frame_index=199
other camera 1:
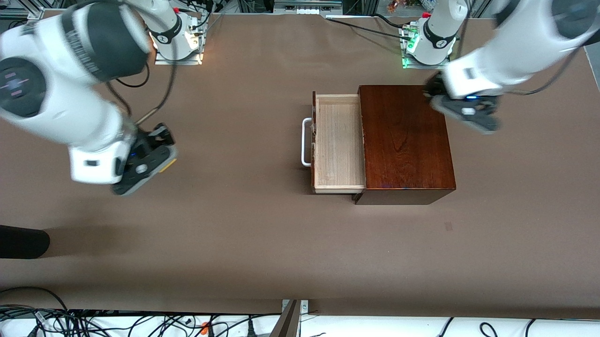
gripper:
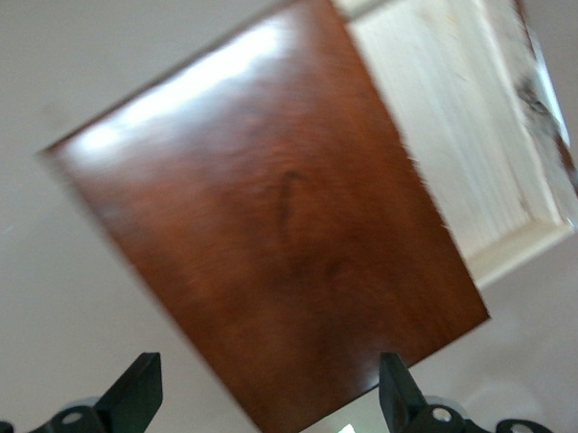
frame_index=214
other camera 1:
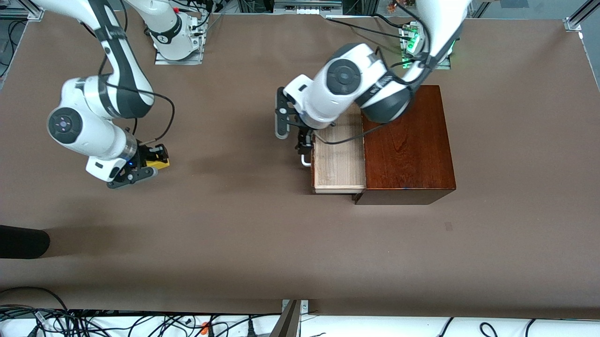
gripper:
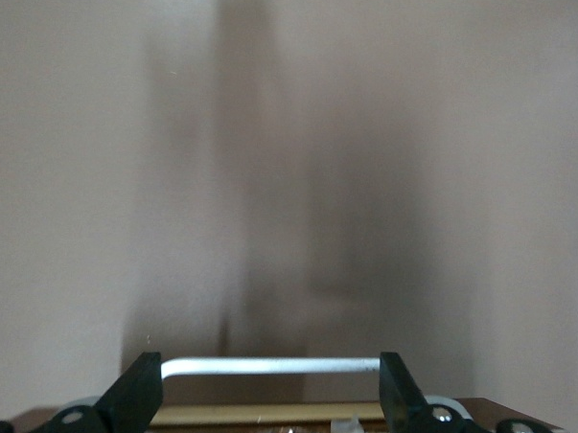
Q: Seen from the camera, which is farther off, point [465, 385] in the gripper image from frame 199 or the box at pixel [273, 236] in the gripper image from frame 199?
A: Point [465, 385] in the gripper image from frame 199.
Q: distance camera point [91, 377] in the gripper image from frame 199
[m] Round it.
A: Around 0.56 m.
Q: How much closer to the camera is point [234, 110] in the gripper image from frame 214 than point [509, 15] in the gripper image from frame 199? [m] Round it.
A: 0.09 m.
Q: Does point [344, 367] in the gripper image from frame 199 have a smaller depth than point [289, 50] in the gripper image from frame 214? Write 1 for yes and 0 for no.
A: 1
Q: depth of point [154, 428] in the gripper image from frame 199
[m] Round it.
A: Around 0.59 m.
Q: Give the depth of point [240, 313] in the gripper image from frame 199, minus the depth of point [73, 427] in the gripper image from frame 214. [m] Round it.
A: 0.23 m.
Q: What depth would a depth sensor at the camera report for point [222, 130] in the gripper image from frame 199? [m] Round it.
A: Around 0.30 m.
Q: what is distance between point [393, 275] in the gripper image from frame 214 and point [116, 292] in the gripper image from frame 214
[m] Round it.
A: Around 0.28 m.
